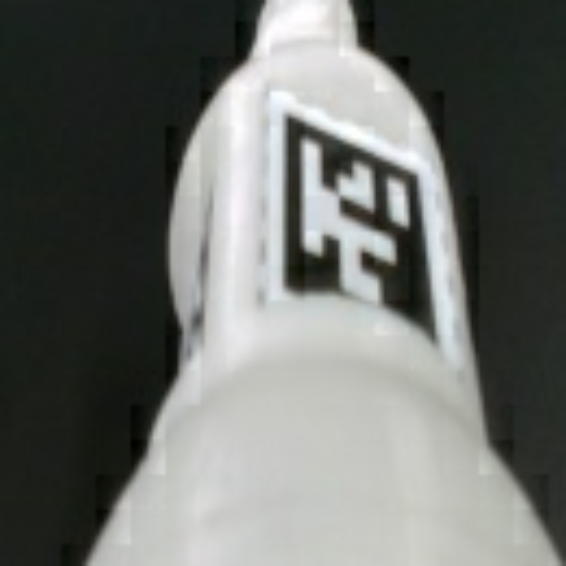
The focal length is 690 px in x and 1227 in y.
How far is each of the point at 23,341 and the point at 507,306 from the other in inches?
3.73

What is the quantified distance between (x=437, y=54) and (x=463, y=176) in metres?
0.02

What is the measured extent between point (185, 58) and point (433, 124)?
5.7 centimetres

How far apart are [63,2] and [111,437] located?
0.07m

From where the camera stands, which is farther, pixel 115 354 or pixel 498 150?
pixel 498 150

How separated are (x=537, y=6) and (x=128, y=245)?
10.7cm

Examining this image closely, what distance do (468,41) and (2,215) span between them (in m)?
0.11

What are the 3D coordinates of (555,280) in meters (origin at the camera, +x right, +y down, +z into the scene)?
(0.056, 0.000, 0.143)

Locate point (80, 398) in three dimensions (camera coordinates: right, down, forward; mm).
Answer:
(-37, 12, 125)

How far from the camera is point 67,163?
0.478ft

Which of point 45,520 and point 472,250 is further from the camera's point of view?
point 472,250

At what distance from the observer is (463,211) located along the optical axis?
0.15 m

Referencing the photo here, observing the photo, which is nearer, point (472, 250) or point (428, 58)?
point (472, 250)

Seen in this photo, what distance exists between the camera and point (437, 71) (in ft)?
0.54

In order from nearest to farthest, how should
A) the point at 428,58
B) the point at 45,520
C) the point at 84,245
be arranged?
the point at 45,520 < the point at 84,245 < the point at 428,58

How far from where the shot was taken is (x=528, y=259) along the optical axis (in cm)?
14.5

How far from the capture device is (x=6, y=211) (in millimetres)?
140

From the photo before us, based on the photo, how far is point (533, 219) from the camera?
0.15m

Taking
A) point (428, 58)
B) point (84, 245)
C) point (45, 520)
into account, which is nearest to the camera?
point (45, 520)

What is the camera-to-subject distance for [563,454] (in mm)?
128

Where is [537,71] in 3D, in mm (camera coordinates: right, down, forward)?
(61, -28, 166)

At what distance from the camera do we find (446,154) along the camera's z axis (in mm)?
154

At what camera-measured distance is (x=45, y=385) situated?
126 millimetres
